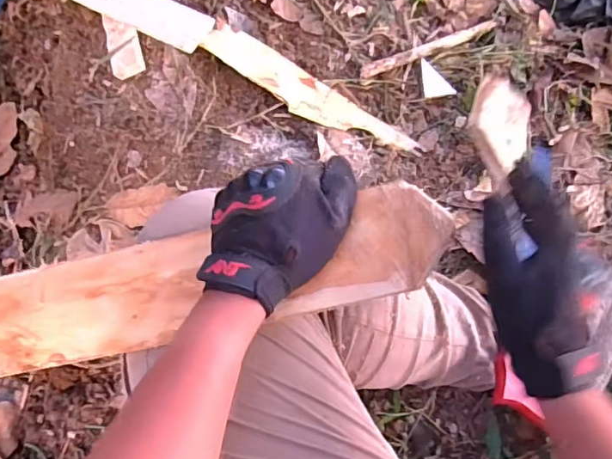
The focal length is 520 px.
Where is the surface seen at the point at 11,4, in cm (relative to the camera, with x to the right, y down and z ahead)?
(-45.6, -34.7, 89.9)

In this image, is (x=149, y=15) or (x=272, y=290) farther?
(x=149, y=15)

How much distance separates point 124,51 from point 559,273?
2.048ft

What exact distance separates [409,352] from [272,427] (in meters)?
0.17

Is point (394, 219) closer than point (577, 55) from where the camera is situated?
Yes

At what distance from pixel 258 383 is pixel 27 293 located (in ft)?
0.73

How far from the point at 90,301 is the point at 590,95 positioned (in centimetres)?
78.8

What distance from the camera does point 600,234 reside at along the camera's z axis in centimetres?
75.8

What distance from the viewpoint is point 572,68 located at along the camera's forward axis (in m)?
0.84

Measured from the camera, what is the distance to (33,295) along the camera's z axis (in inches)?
19.00

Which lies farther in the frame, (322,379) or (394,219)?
(322,379)

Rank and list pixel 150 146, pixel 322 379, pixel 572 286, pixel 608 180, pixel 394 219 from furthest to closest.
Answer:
pixel 608 180
pixel 150 146
pixel 322 379
pixel 394 219
pixel 572 286

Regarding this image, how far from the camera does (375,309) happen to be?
1.669 feet

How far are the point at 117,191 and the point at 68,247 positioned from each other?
0.306 ft

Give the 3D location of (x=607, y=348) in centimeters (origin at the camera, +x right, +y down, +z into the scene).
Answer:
(36.1, 14.3, 58.0)

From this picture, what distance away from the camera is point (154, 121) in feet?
2.40

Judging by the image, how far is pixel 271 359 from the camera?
0.45 meters

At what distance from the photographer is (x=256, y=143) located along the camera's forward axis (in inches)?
28.51

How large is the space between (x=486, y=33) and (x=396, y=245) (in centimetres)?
58.4

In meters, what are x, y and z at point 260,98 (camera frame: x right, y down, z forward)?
(-0.060, -0.179, 0.751)

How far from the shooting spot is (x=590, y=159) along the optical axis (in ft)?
2.56

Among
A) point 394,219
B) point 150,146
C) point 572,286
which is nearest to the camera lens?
point 572,286

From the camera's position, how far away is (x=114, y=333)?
45.5 cm
